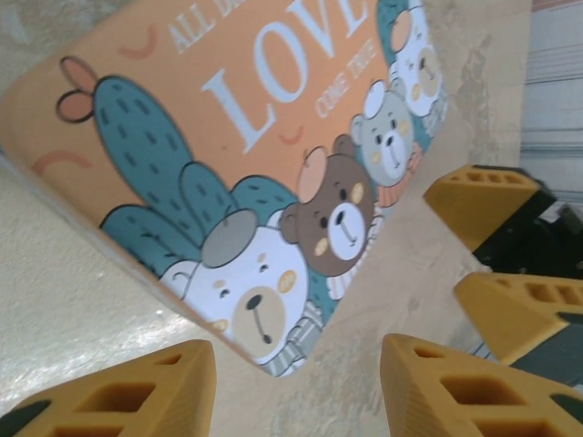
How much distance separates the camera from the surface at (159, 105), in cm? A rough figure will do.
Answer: 10
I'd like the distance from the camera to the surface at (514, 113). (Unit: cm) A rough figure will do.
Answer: 53
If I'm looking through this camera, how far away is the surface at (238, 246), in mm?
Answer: 122
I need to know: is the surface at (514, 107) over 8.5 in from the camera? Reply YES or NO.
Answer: YES
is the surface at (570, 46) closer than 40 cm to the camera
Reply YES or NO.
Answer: NO
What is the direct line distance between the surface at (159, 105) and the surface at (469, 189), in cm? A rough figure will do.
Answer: 19
